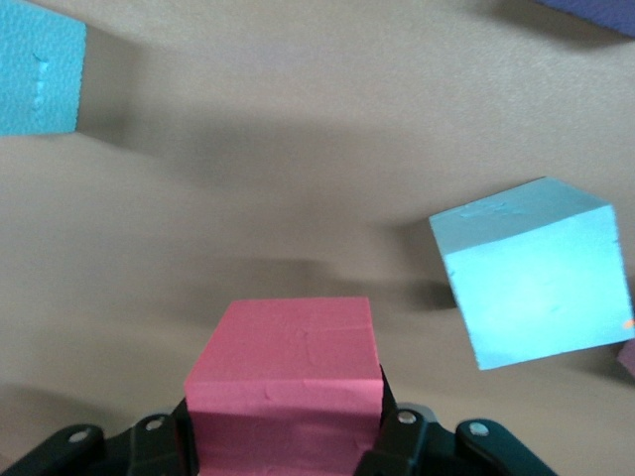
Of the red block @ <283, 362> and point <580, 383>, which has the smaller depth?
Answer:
The red block @ <283, 362>.
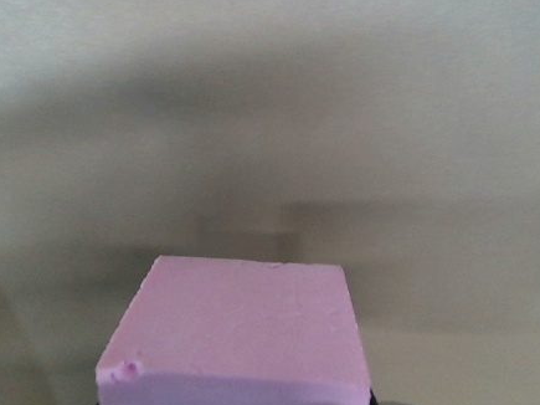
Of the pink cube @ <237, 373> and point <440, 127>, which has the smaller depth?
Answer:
The pink cube @ <237, 373>.
